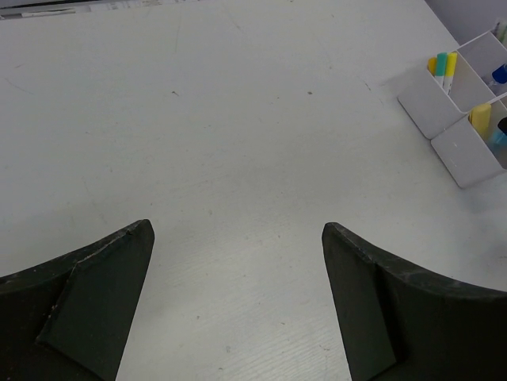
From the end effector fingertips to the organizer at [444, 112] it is 449 mm.
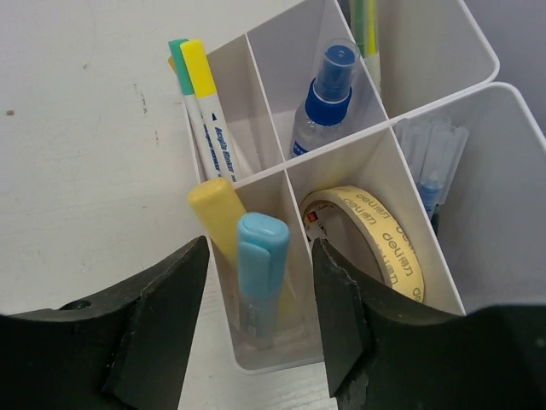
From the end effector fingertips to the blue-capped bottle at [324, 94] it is 81 mm.
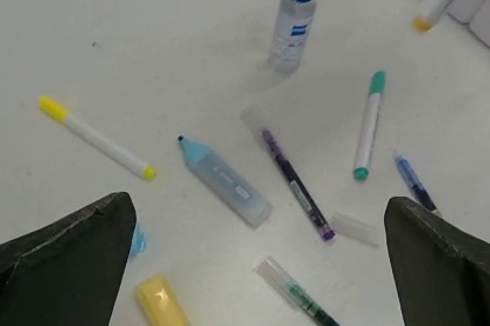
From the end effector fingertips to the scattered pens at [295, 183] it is 250 mm.
